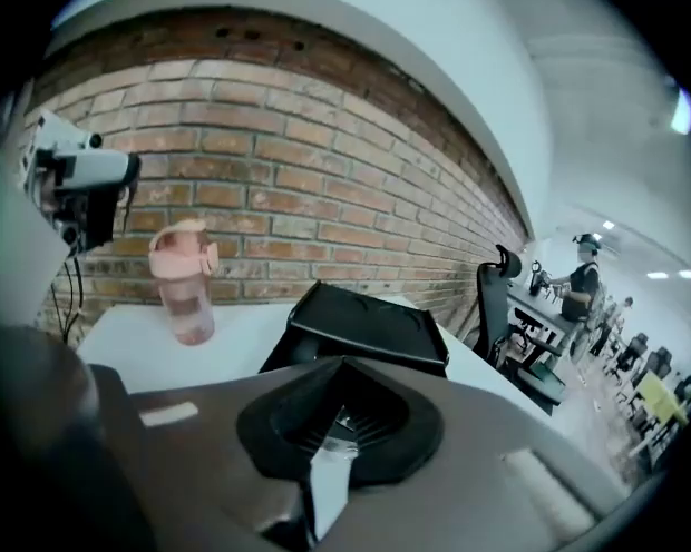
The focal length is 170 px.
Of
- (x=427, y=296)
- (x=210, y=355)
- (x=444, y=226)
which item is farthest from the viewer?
(x=427, y=296)

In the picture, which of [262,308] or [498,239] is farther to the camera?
[498,239]

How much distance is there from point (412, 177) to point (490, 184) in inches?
27.26

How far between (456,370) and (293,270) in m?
0.473

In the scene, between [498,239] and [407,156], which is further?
[498,239]

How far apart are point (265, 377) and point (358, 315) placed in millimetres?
227

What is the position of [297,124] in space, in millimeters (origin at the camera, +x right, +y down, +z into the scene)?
(-112, -354, 305)

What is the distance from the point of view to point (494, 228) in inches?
38.02

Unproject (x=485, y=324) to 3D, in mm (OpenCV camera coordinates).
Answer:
(688, 240, 681)

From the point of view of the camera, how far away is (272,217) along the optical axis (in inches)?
15.08

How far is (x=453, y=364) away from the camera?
311mm

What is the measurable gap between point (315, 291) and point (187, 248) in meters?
0.221

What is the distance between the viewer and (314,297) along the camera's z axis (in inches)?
11.99

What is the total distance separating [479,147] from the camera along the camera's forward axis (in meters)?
0.551

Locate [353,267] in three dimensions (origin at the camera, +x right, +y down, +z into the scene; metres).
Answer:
(0.028, -0.028, 0.559)

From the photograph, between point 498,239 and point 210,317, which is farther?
point 498,239

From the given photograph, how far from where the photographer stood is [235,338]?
0.834ft

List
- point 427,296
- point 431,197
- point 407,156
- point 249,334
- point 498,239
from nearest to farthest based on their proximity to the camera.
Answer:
point 249,334 < point 407,156 < point 431,197 < point 427,296 < point 498,239

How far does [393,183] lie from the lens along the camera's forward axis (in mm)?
483

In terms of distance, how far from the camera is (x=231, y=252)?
0.372m

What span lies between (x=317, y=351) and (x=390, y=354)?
0.110 metres

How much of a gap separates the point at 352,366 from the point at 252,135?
0.460m

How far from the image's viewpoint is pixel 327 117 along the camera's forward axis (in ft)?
1.057
